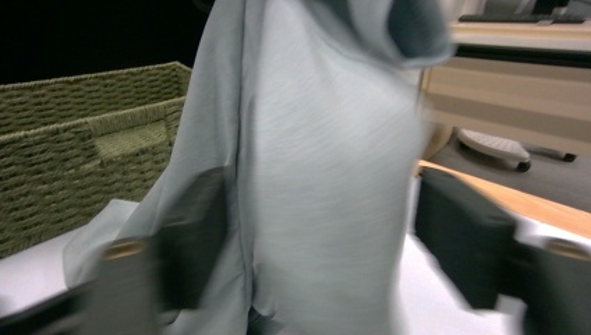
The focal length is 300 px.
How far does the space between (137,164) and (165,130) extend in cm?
5.3

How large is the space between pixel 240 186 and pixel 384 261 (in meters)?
0.050

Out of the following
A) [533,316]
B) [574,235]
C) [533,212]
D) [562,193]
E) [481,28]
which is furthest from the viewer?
[562,193]

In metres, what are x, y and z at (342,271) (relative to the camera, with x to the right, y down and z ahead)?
(0.014, 0.031, 0.091)

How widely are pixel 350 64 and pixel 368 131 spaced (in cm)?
2.2

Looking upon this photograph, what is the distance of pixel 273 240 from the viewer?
95 millimetres

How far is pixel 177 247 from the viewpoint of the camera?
0.067 metres

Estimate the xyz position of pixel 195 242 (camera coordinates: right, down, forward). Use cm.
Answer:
(-2.2, 1.7, 6.9)

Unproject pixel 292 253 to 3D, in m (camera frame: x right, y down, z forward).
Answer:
(-0.001, 0.027, 0.094)

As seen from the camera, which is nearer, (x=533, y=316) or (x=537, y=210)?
(x=533, y=316)

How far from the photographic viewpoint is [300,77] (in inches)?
3.59

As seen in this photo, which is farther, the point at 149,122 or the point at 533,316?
the point at 149,122

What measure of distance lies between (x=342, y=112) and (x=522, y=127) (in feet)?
4.574

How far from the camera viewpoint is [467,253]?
0.072 meters

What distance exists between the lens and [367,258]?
90 mm

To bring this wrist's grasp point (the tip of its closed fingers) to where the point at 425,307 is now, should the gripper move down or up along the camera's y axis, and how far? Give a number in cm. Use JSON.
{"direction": "down", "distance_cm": 11.0}

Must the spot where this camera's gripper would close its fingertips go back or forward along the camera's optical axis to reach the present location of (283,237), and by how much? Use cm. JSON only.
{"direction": "back", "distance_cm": 1.9}

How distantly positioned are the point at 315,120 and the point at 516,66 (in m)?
1.349

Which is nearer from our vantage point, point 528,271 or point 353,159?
point 528,271

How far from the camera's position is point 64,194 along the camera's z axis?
12.90 inches

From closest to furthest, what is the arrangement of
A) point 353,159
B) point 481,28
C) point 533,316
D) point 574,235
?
point 533,316
point 353,159
point 574,235
point 481,28

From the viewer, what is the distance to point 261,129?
92mm

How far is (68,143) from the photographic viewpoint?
1.035 ft

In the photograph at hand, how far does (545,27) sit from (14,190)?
4.841 feet

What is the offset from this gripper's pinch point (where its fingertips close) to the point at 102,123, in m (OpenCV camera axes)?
(-0.221, -0.054, 0.219)

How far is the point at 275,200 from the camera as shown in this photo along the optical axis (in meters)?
0.092

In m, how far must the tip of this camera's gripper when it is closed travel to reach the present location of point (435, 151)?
1.811
